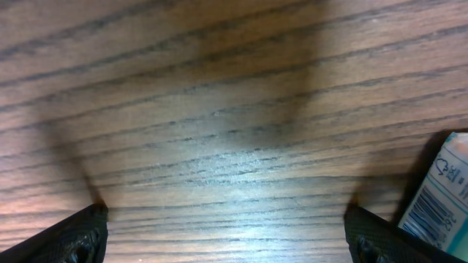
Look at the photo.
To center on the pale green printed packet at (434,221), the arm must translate right.
